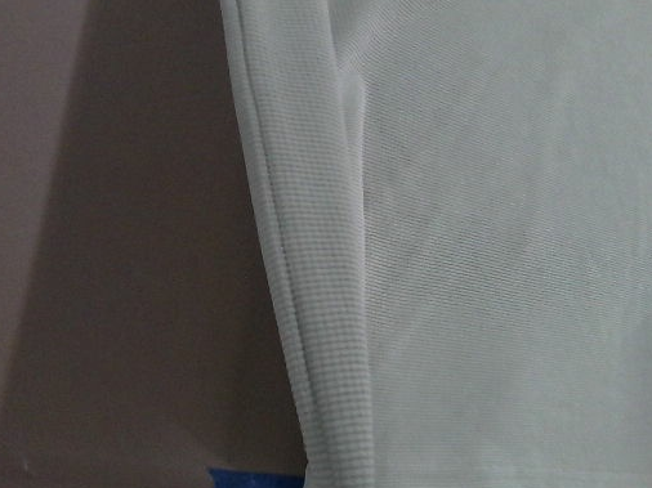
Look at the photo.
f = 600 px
Depth of the point at (x=324, y=461) from the viewer?
about 16.6 centimetres
How far does the camera sit from the point at (x=40, y=437)?
about 21.7 centimetres
What's the range from the camera to the point at (x=4, y=107)?
about 22.4 centimetres
Work out how far the point at (x=437, y=389) is from the point at (x=561, y=276).
about 11.9 centimetres
